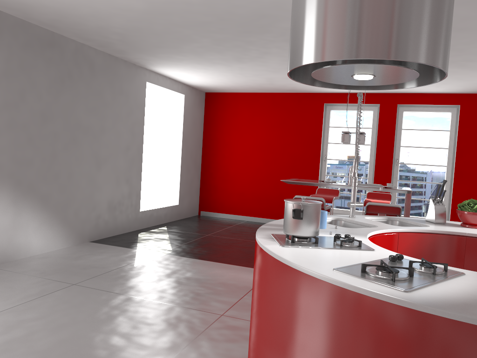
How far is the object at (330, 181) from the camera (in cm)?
618.1
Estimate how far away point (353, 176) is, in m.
5.74
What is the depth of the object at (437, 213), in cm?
313.5
